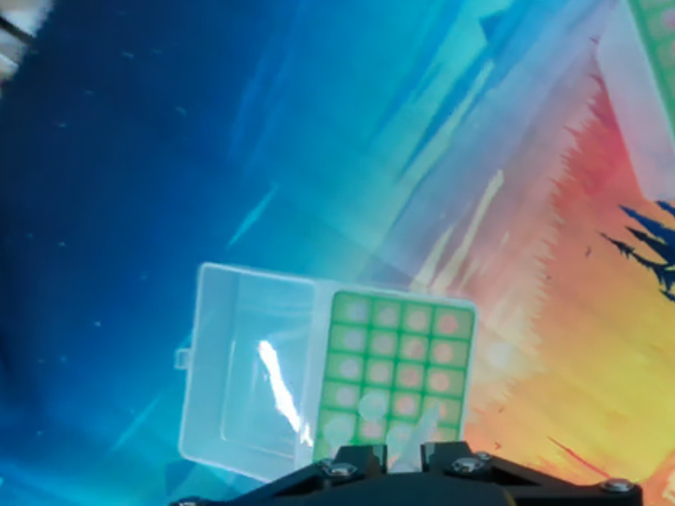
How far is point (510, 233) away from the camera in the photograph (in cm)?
53.3

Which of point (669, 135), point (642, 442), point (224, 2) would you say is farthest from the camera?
point (224, 2)

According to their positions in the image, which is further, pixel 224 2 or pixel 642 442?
pixel 224 2

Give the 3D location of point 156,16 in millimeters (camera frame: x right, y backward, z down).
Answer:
(-137, -576, -180)

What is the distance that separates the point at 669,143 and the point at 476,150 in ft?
0.53

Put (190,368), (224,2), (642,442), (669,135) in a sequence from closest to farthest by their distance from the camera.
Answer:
(669,135) → (190,368) → (642,442) → (224,2)

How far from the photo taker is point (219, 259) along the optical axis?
57.5cm

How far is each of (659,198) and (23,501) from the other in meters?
0.54

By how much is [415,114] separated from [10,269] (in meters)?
0.34

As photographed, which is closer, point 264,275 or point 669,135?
point 669,135

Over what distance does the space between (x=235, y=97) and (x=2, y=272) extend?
0.23 metres

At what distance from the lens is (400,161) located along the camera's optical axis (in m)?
0.55

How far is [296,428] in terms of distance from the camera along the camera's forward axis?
0.56 metres

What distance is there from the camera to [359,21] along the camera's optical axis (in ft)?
1.80

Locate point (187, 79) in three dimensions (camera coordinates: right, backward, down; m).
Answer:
(-0.114, -0.574, -0.133)

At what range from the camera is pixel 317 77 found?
0.56 meters

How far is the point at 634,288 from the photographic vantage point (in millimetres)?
518

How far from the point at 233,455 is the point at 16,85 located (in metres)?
0.33

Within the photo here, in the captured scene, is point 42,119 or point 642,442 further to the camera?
point 42,119

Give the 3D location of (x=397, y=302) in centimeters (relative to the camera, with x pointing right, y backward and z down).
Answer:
(3.5, -41.7, 2.9)

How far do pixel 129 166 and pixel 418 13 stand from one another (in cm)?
25.1

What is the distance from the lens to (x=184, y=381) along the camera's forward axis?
0.58 metres

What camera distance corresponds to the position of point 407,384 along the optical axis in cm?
41.8
